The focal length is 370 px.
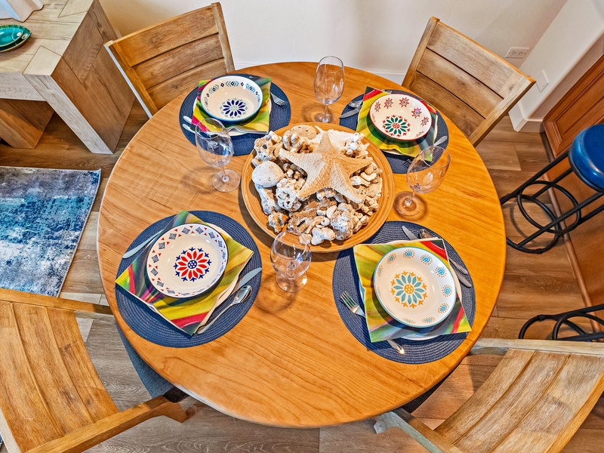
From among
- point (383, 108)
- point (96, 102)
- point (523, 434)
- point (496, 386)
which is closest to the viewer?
point (523, 434)

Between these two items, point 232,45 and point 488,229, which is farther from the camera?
point 232,45

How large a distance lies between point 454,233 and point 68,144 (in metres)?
2.35

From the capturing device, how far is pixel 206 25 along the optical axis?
1572mm

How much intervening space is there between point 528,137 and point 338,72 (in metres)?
1.78

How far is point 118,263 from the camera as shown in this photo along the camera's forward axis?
107 centimetres

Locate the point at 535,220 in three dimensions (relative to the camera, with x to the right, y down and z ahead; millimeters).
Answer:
(1333, -32, 2097)

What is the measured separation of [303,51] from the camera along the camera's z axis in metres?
2.42

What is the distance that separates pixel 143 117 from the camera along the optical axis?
8.12ft

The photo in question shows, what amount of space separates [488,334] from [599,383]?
988mm

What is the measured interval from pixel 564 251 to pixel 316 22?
6.34 feet

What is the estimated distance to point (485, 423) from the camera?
93 cm

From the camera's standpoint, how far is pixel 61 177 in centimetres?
222

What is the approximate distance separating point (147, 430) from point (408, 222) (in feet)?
4.54

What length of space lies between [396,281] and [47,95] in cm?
196

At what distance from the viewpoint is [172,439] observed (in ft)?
5.12

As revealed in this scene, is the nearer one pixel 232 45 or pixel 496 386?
pixel 496 386

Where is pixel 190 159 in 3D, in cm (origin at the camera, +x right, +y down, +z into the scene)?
(-38, -23, 128)

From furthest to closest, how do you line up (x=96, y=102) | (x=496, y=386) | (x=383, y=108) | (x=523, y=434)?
(x=96, y=102) → (x=383, y=108) → (x=496, y=386) → (x=523, y=434)

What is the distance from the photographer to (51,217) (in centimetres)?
209

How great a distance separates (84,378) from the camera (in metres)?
1.02

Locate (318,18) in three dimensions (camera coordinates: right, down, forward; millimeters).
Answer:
(98, -1239, 2208)

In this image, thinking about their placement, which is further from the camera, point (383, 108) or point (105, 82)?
point (105, 82)
